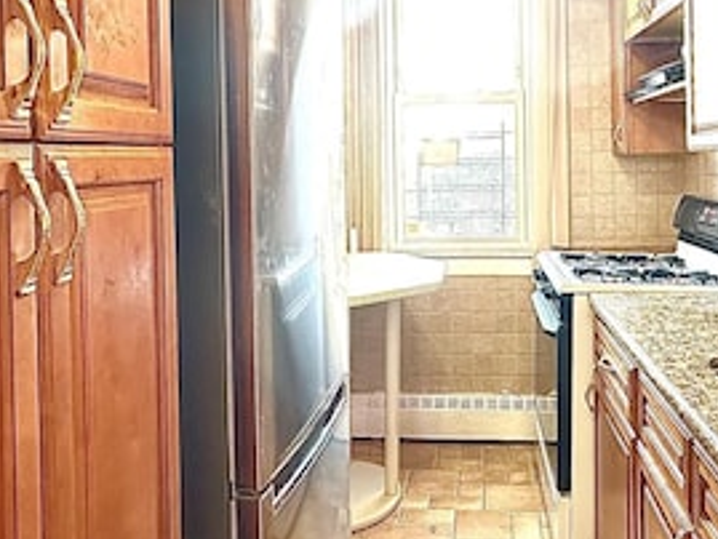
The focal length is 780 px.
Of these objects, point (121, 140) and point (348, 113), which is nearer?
point (121, 140)

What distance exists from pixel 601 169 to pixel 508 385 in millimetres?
1166

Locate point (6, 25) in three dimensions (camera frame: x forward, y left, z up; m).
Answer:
(0.79, 0.35, 0.25)

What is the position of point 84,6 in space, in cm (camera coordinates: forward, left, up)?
(93, 32, 32)

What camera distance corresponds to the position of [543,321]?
2.95 metres

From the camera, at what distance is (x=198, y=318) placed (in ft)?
4.79

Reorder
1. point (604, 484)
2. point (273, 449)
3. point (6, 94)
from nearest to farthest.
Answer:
1. point (6, 94)
2. point (273, 449)
3. point (604, 484)

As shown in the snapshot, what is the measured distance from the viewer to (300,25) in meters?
1.67

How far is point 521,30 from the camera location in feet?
12.2

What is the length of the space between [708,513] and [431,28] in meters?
2.95

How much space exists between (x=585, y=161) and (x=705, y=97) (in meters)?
1.45

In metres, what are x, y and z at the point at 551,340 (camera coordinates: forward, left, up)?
(2.94, -0.73, -0.26)

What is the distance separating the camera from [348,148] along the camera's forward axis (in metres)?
3.88

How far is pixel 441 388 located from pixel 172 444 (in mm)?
2833

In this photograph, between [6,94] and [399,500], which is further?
[399,500]

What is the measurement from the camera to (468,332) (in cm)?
391

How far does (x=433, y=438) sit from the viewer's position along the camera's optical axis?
4025 mm

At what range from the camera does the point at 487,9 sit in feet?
12.3

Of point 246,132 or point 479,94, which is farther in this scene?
point 479,94

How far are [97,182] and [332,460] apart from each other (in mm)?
1195

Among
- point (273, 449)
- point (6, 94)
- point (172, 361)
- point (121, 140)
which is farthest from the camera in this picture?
point (273, 449)

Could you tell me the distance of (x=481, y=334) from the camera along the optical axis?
390 cm

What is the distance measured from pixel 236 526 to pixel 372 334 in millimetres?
2492
